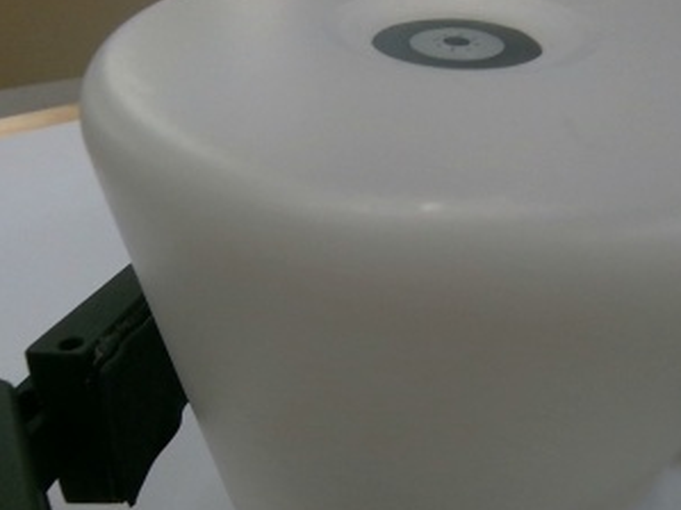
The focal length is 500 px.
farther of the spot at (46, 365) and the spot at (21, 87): spot at (21, 87)
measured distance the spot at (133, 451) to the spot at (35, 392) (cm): 1.6
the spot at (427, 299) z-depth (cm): 3.9
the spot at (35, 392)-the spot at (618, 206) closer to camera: spot at (618, 206)
